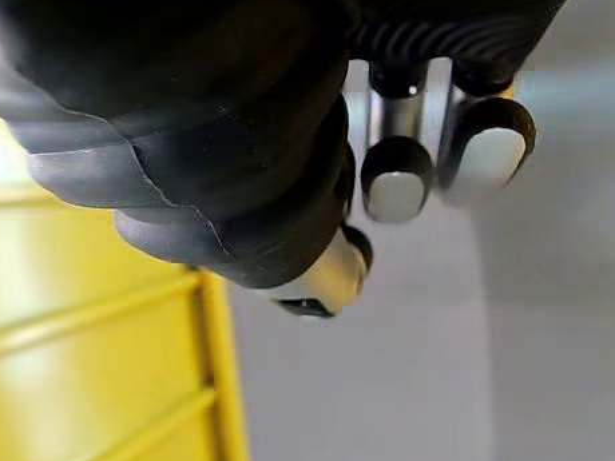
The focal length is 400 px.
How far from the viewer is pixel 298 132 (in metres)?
0.06

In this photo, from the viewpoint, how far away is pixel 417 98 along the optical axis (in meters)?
0.10

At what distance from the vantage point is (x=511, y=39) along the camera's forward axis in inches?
2.97

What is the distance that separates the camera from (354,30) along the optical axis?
62 mm

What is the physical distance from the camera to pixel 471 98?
0.10 m

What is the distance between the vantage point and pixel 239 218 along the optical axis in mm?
69

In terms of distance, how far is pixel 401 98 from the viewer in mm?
102

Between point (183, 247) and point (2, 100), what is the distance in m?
0.03

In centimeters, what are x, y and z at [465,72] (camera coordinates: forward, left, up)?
(9.0, -3.7, 3.6)

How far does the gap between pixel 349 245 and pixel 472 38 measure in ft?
0.18

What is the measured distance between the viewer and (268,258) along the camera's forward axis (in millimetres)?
74

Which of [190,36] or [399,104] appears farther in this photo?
[399,104]

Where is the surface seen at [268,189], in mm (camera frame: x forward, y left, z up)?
(65, 6, 7)

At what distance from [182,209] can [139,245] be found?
1.2cm

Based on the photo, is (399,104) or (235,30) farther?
(399,104)

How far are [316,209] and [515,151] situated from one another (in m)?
0.06

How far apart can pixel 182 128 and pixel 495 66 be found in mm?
69

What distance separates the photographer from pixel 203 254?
0.07 meters

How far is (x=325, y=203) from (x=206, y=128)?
3.0 cm

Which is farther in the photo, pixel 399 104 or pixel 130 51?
pixel 399 104

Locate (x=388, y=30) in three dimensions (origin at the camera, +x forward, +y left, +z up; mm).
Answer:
(73, -15, 37)
